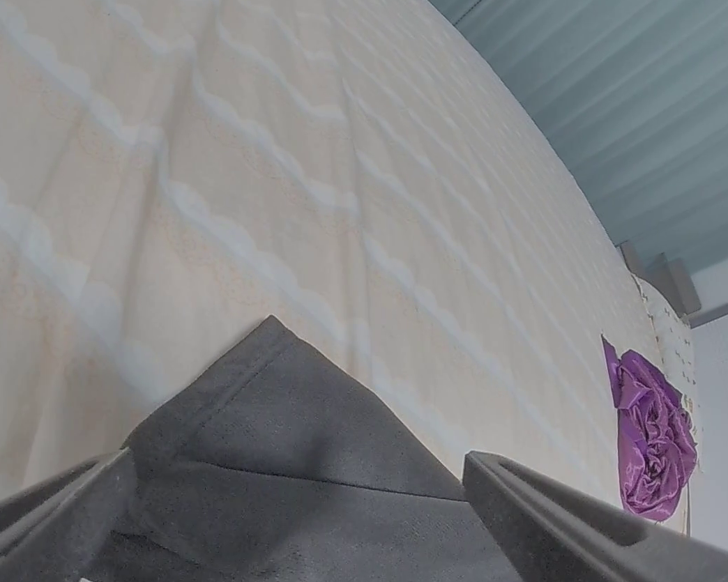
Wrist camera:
### Tell me which of point [405, 67] and point [269, 135] is more distant from the lens.
(a) point [405, 67] (b) point [269, 135]
a

### how far away is point [178, 376] from the camera in this shot
(a) 5.0 in (b) 12.9 in (c) 8.1 in
a

### Tell me whether point [546, 115] is closer to the camera than point [428, 240].
(a) Yes (b) No
b

### What's the z-distance of point [387, 373] from the camera?
(a) 14.6 in (b) 8.3 in (c) 45.6 in (d) 25.8 in
b

